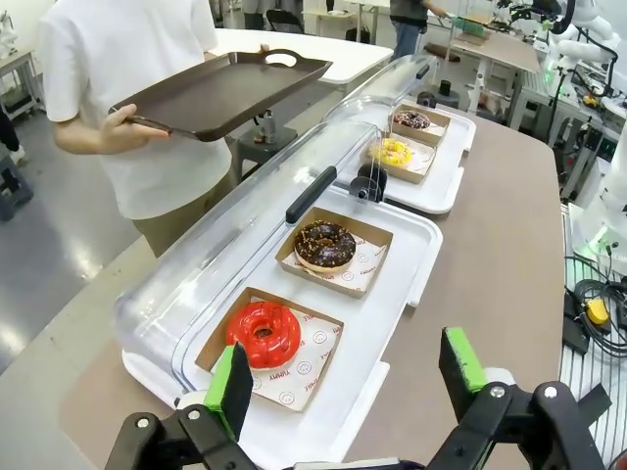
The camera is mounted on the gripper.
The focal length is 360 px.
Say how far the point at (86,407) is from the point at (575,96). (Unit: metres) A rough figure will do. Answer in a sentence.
In the real scene, the point at (86,407) and the point at (575,96) are separated by 2.63 m, point to point.

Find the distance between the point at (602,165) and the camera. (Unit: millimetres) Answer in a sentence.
In camera coordinates, the point at (602,165) has a depth of 1589 mm.

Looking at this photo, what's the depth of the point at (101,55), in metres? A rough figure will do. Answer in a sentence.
The estimated depth of the point at (101,55) from the camera is 0.51 m.

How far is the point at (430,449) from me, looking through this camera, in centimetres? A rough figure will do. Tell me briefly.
The point at (430,449) sits 35 cm from the camera.

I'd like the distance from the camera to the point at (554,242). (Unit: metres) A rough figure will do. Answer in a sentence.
The distance between the lens and the point at (554,242) is 0.59 m.

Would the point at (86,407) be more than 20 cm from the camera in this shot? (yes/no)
Yes.

